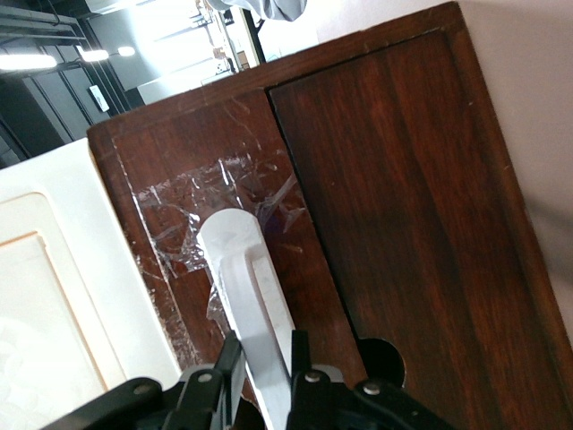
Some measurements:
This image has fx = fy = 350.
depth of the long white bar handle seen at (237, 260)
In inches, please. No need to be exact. 6 inches
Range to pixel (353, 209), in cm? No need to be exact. 19 centimetres
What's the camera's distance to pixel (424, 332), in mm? 198 millimetres
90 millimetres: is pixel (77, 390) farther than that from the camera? yes
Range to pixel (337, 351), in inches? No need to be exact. 8 inches
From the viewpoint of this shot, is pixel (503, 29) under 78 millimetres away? no
